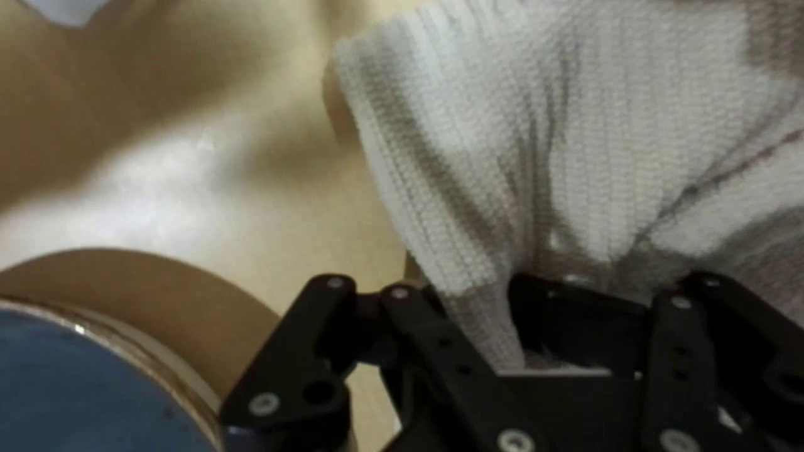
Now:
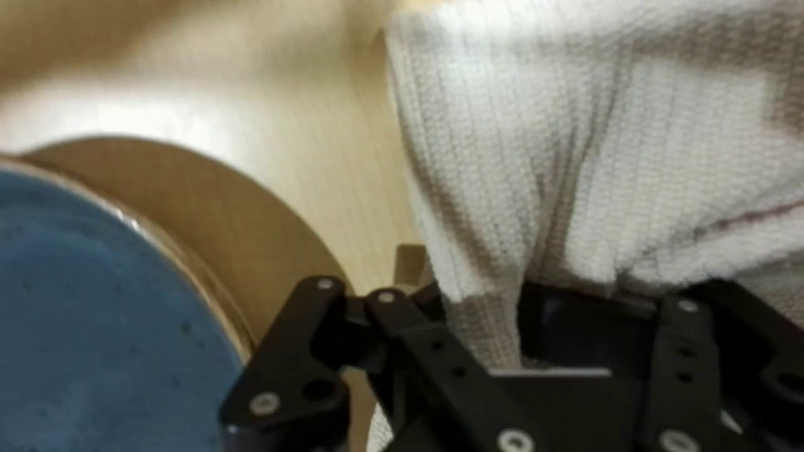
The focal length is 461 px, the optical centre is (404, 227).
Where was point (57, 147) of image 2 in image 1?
[33, 263]
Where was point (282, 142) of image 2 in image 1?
[236, 241]
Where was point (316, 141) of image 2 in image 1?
[267, 236]
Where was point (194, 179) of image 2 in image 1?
[161, 280]
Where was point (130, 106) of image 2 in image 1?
[96, 221]
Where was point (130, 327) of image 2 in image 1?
[118, 419]
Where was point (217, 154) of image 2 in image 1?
[179, 256]
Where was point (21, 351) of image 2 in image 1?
out of view
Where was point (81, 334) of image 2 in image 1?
[74, 430]
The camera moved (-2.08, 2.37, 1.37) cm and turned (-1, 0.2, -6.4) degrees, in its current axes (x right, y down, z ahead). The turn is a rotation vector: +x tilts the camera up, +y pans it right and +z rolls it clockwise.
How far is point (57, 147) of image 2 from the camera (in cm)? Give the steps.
In image 1: (33, 263)
Lens distortion: small
Corrected for the turn = (33, 263) rotated by (1, -0.2, 6.4) degrees = (29, 213)
Disparity in y = 213 − 147 = 66 px
Pixels from centre = 213 − 227 = -14 px
Depth = (focal length × move down − pixels from centre × move ahead) / disparity = (461 × 2.37 − (-14) × 1.37) / 66 = (1092.57 − (-19.18)) / 66 = 1111.75 / 66 = 16.8 cm
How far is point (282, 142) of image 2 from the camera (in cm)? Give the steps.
In image 1: (236, 241)
Lens distortion: small
Corrected for the turn = (236, 241) rotated by (1, -0.2, 6.4) degrees = (234, 214)
Disparity in y = 214 − 142 = 72 px
Pixels from centre = 214 − 227 = -13 px
Depth = (focal length × move down − pixels from centre × move ahead) / disparity = (461 × 2.37 − (-13) × 1.37) / 72 = (1092.57 − (-17.81)) / 72 = 1110.38 / 72 = 15.4 cm
